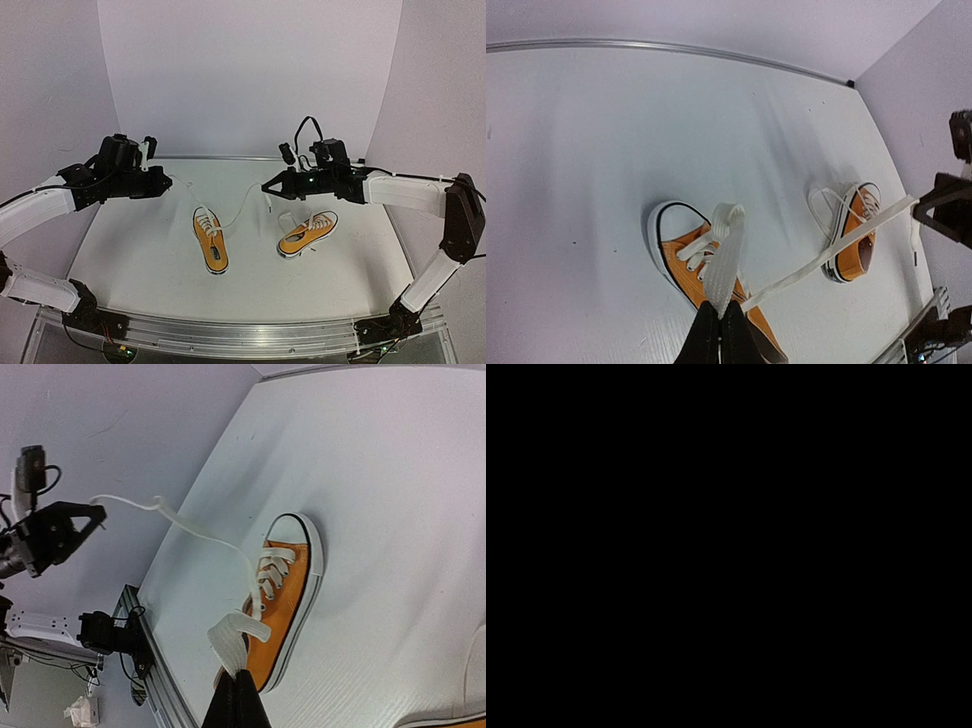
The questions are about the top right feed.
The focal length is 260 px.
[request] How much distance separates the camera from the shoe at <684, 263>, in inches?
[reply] about 11.0 in
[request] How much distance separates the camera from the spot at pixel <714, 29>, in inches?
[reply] about 19.8 in
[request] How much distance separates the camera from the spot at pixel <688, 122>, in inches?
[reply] about 16.5 in
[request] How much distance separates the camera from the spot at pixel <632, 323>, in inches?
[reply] about 10.4 in
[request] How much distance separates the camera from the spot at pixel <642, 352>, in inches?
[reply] about 9.9 in
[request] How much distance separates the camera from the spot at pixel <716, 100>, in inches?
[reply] about 18.4 in
